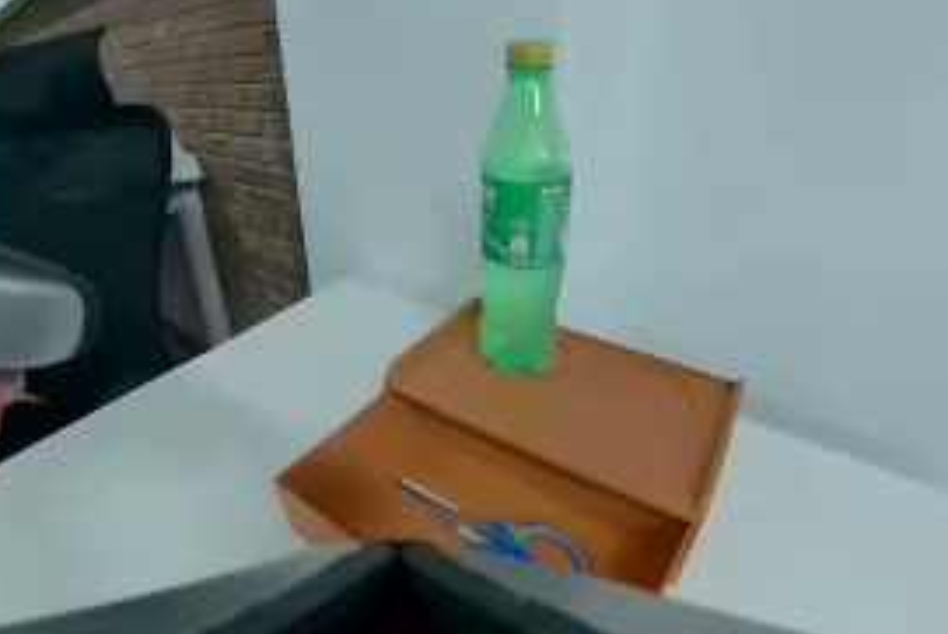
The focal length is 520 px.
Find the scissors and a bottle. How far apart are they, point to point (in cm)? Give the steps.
Scissors: at (494, 534), depth ≈ 33.4 cm
Bottle: at (526, 211), depth ≈ 32.9 cm
Gap across the image ≈ 21.5 cm
Depth gap = 33.4 - 32.9 = 0.5 cm
Straight-line distance = sqrt(gap across the image^2 + depth gap^2) = sqrt(21.5^2 + 0.5^2) = 21.5 cm
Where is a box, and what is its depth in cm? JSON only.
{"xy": [652, 443], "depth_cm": 32.5}
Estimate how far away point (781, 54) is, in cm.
43.5
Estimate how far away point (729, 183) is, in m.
0.52
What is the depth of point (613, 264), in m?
0.64
